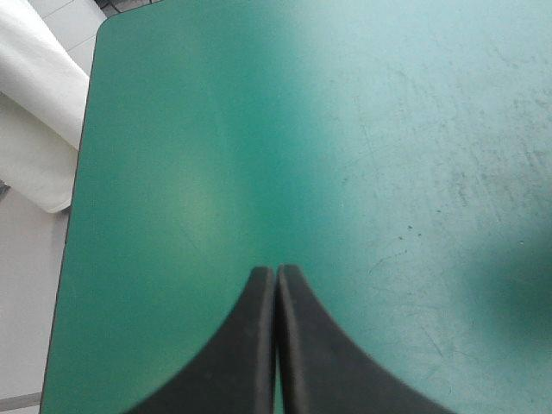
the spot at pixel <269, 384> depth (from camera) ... 68 mm.
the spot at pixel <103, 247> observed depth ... 455 mm.
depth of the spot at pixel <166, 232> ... 444 mm.
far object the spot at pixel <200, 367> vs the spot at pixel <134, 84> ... The spot at pixel <134, 84>.
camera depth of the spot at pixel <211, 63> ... 546 mm.
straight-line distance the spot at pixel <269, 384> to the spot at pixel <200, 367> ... 12 mm.
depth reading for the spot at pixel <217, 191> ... 452 mm.
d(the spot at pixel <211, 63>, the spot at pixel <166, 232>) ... 232 mm.
